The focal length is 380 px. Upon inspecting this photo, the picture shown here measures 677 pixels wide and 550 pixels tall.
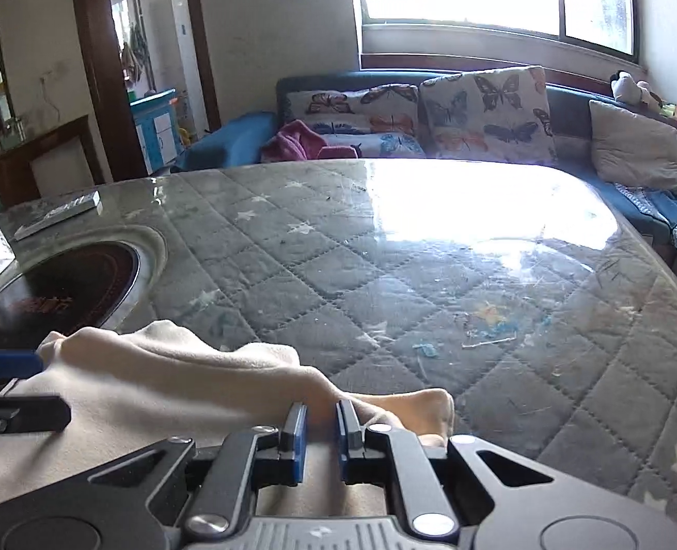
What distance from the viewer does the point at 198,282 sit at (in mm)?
284

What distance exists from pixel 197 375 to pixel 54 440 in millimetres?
83

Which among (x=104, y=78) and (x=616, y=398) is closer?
(x=616, y=398)

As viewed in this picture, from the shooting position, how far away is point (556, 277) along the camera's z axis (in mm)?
254

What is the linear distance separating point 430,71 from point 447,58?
0.33 meters

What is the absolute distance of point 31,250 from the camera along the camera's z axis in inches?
15.70

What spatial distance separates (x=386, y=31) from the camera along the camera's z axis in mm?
2088

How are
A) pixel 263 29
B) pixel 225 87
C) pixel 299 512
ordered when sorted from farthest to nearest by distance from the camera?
1. pixel 225 87
2. pixel 263 29
3. pixel 299 512

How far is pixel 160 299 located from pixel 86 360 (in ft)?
0.30

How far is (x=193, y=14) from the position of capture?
5.209 feet

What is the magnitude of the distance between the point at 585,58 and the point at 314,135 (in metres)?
2.07

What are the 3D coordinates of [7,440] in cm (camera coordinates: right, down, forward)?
(-17.3, 8.0, 12.8)

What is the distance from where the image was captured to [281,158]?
1.39 metres

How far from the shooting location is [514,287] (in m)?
0.25

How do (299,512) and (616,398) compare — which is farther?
(616,398)

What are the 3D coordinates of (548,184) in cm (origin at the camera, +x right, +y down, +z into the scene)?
(26.0, -11.8, 41.4)

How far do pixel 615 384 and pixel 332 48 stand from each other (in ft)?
6.39

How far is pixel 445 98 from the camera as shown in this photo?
60.35 inches

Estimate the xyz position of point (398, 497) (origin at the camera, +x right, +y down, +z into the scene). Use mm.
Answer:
(12, 42, 64)

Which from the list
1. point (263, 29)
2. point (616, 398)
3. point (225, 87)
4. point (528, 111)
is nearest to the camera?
point (616, 398)

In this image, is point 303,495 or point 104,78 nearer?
point 303,495

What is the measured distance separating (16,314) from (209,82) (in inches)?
76.19

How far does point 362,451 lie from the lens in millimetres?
92
